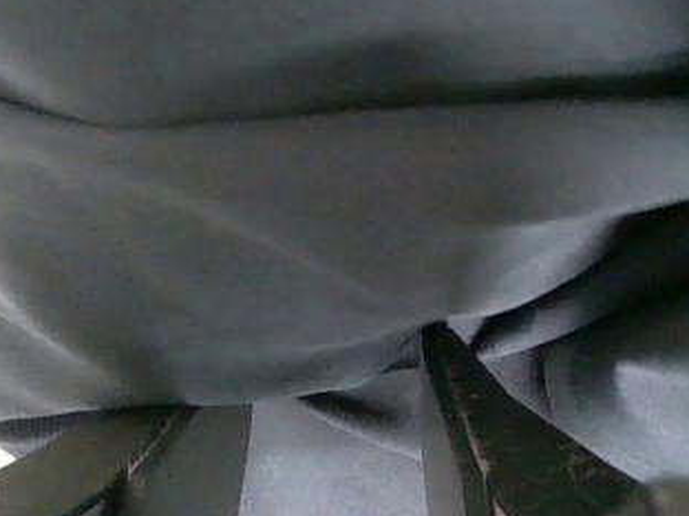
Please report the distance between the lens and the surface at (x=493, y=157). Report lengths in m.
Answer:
0.100 m from the camera.
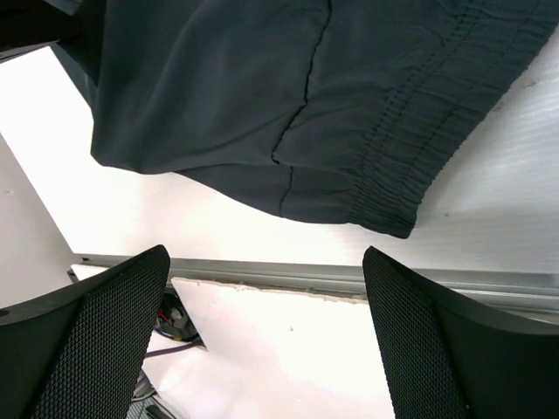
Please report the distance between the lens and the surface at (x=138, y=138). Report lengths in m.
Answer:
0.307 m from the camera.
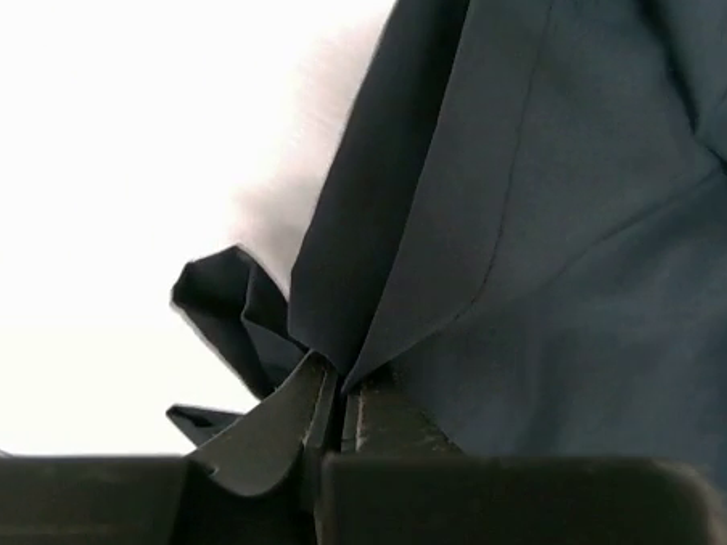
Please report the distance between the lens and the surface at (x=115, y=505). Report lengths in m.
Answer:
0.033 m from the camera.
